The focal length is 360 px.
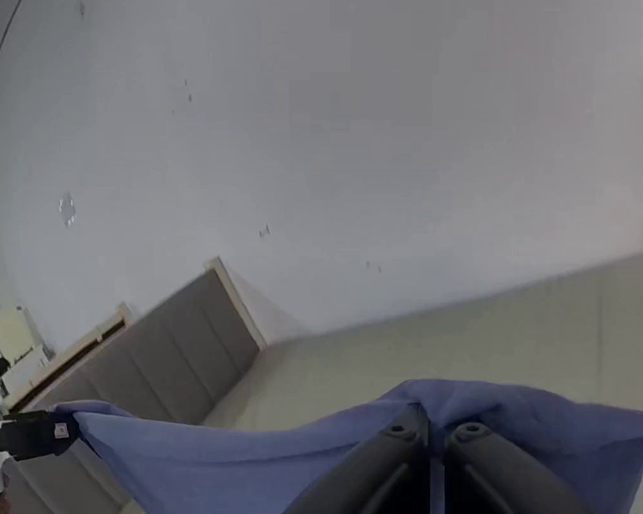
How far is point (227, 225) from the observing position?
4.344 ft

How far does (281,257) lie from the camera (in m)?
1.264

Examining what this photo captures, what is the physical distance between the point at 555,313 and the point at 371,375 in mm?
475

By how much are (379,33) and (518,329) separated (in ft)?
2.753

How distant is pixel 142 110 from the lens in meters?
1.345

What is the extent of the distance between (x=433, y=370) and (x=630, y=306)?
0.467 m

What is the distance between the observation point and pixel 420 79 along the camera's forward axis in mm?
850

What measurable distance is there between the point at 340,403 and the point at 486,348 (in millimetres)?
363

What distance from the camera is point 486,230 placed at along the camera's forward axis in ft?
2.989

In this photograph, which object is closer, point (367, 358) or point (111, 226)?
point (367, 358)

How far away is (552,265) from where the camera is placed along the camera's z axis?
2.797ft

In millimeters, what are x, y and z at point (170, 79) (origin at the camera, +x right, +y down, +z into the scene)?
(-603, -641, 1225)

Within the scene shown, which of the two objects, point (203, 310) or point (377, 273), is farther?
point (203, 310)

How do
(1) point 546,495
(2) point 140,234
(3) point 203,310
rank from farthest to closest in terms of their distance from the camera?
(2) point 140,234, (3) point 203,310, (1) point 546,495

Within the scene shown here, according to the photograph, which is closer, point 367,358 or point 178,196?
point 367,358

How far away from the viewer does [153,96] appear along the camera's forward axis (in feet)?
4.241

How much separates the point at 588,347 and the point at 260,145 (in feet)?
3.489

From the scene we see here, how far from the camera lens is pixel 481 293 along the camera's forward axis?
0.979 metres

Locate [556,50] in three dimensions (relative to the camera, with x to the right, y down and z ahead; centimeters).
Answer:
(53.4, -52.1, 66.0)

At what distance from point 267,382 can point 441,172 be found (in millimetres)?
813

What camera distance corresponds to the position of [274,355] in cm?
129.1

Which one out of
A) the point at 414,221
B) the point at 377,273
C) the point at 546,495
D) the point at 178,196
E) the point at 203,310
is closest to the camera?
the point at 546,495

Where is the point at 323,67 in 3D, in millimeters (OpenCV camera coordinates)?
(-20, -533, 955)
